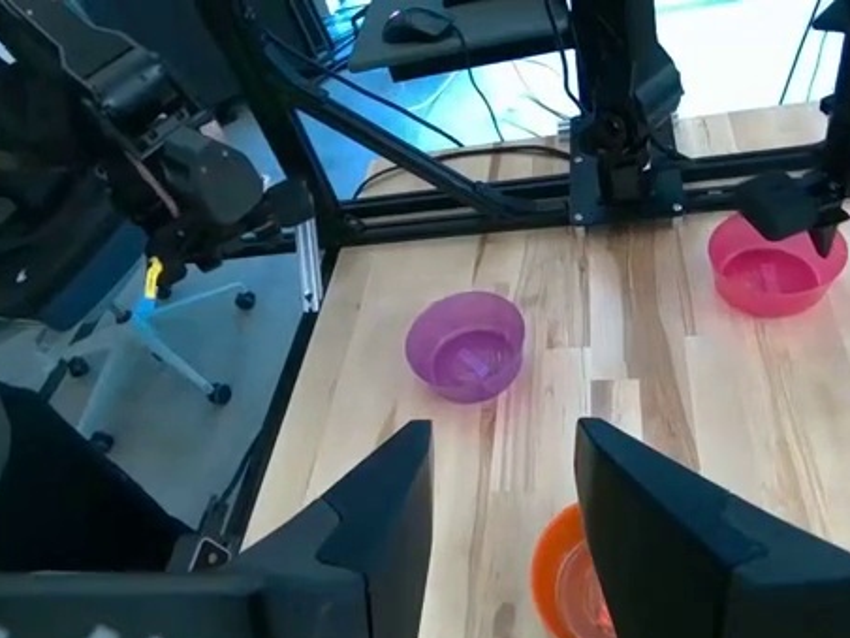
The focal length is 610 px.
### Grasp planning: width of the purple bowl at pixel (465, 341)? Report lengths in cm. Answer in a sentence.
My estimate is 11.7 centimetres.

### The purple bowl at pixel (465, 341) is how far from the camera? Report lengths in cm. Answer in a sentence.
The purple bowl at pixel (465, 341) sits about 64.8 centimetres away.

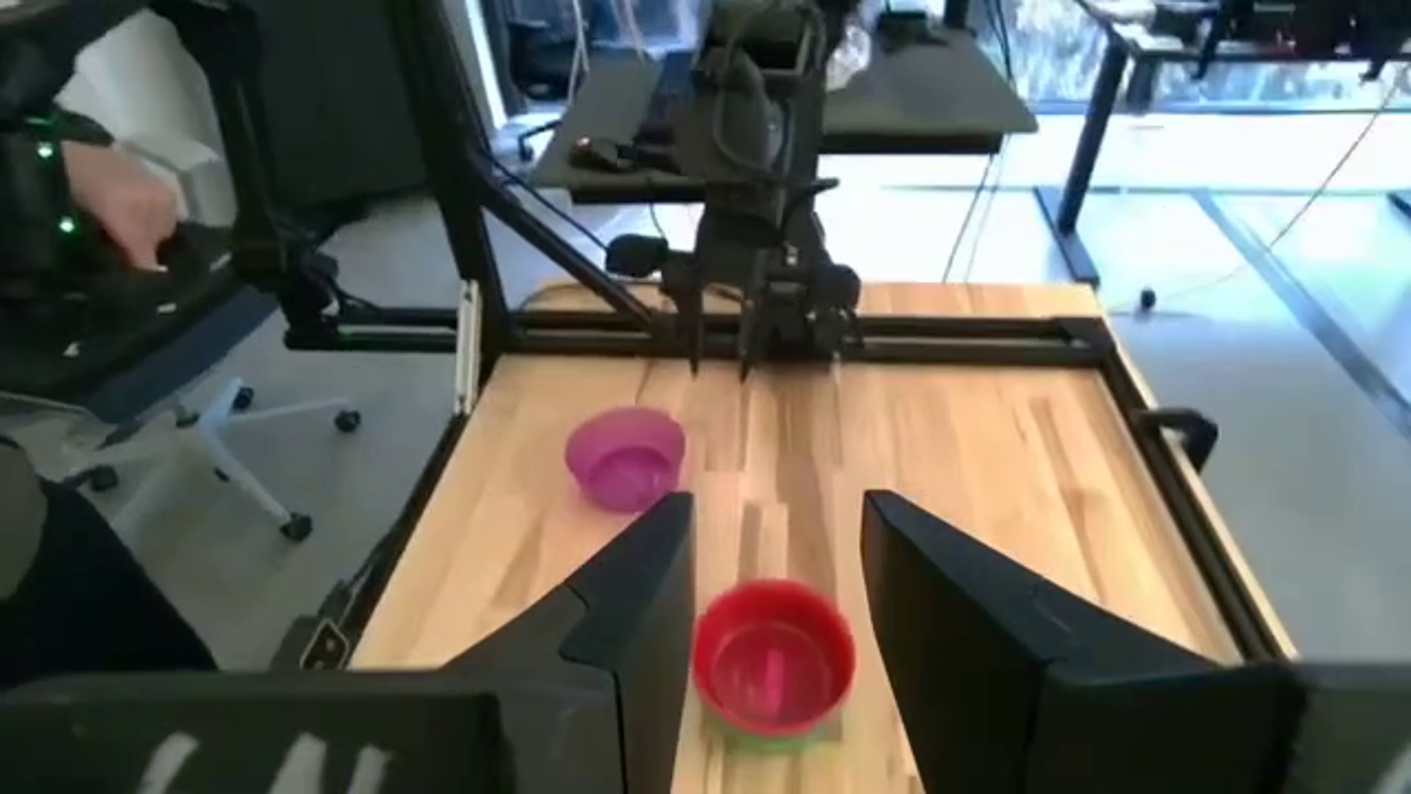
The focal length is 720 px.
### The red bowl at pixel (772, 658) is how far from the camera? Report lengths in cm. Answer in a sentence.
The red bowl at pixel (772, 658) sits about 54.8 centimetres away.

